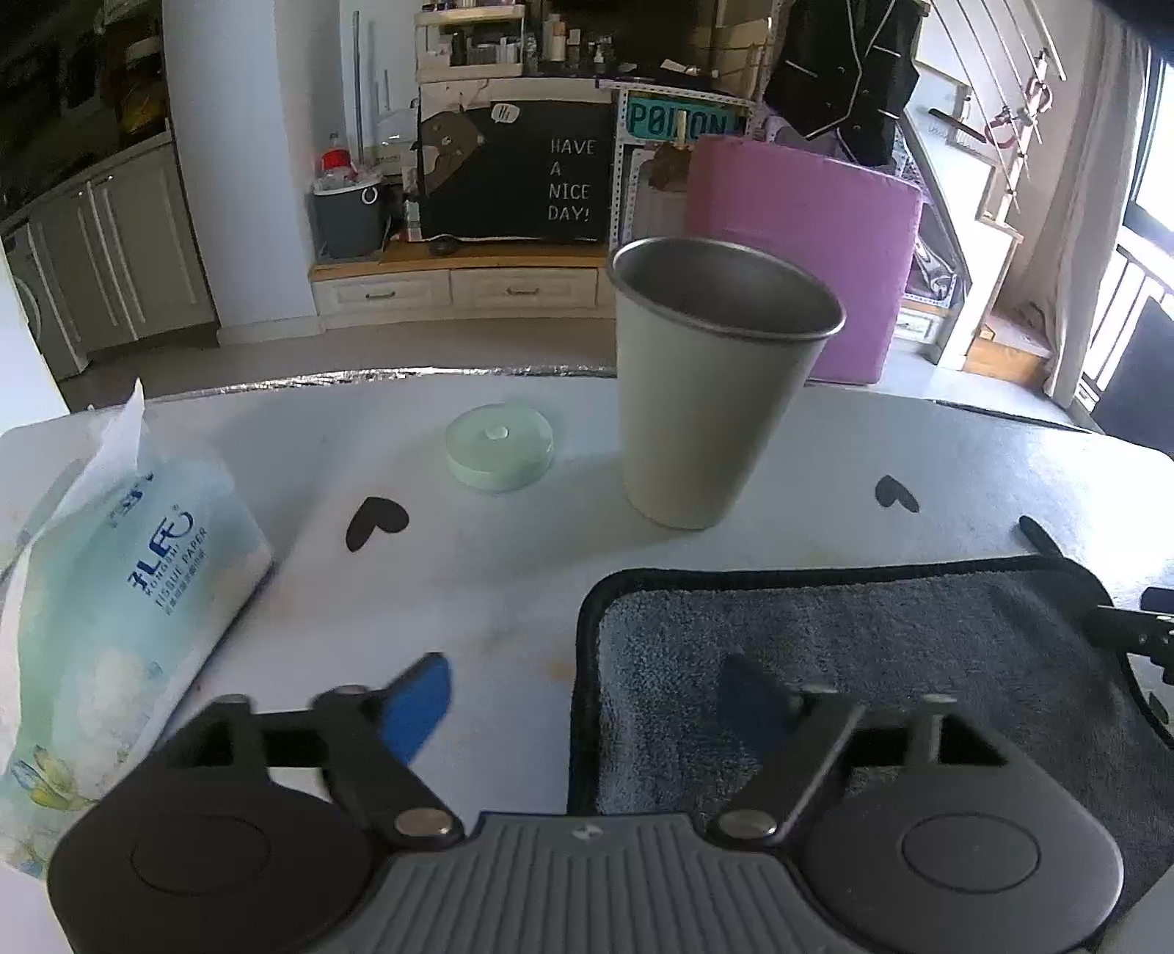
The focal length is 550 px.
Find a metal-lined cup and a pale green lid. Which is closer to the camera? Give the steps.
Metal-lined cup: at (723, 329), depth: about 14.7 cm
Pale green lid: at (499, 448), depth: about 24.6 cm
Comparison: 14.7 < 24.6
Closer to the camera: metal-lined cup
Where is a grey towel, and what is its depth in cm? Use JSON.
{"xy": [988, 634], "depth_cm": 19.5}
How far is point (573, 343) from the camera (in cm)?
168.0
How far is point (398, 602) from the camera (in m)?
0.20
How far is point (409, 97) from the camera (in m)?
1.49
